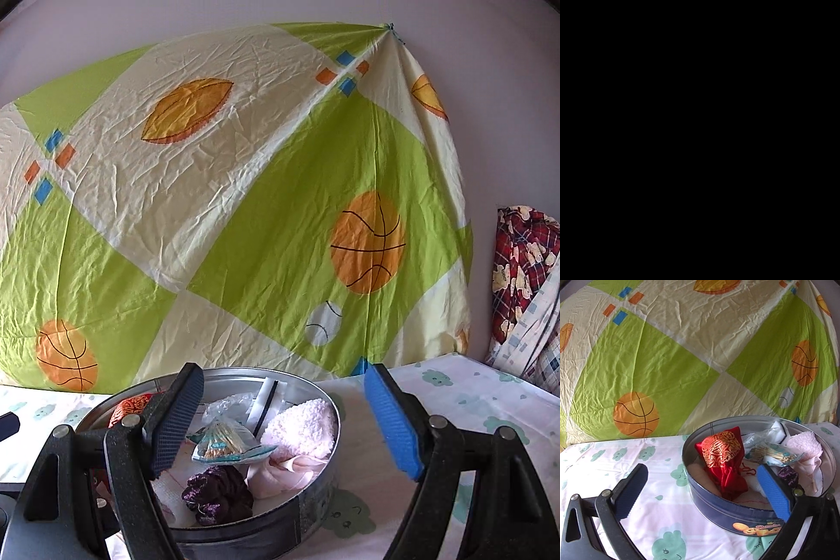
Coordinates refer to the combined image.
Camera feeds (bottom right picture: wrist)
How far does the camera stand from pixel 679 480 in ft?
0.738

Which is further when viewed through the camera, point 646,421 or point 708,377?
point 646,421

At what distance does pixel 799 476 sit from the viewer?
157 millimetres

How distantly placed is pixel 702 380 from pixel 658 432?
20.1 centimetres

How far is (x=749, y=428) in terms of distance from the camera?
0.328m

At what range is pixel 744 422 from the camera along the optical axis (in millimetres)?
323

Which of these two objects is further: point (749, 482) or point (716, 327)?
point (716, 327)

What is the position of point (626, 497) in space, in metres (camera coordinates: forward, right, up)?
(0.065, -0.049, -0.049)

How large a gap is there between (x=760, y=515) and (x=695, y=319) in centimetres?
37.5

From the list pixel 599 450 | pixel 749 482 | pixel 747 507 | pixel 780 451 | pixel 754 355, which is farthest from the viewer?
pixel 599 450

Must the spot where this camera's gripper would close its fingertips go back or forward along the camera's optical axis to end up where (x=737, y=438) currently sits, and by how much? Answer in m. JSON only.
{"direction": "forward", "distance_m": 0.065}

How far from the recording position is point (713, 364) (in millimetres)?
302

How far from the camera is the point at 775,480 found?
0.075m

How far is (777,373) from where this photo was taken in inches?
12.95

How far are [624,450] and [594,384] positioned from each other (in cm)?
22.3

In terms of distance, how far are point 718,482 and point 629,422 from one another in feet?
1.027

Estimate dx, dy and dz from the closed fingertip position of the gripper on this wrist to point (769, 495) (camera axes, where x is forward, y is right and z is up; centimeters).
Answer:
(-5.2, 5.0, -1.4)

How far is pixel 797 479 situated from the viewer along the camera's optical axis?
12.0cm

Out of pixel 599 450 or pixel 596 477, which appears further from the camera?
pixel 599 450

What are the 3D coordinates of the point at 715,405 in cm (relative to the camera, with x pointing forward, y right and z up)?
(36.5, 4.3, 4.1)

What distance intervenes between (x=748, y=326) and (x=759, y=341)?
0.052m

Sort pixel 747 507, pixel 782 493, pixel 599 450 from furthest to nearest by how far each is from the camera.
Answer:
pixel 599 450 > pixel 747 507 > pixel 782 493

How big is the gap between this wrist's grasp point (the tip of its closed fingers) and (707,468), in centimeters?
5.8

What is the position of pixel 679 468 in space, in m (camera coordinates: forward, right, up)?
(0.258, -0.043, -0.100)

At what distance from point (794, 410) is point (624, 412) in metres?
0.535

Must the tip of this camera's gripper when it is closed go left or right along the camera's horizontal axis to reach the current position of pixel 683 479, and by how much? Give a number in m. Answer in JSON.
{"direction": "left", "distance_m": 0.034}

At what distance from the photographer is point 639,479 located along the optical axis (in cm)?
8.6
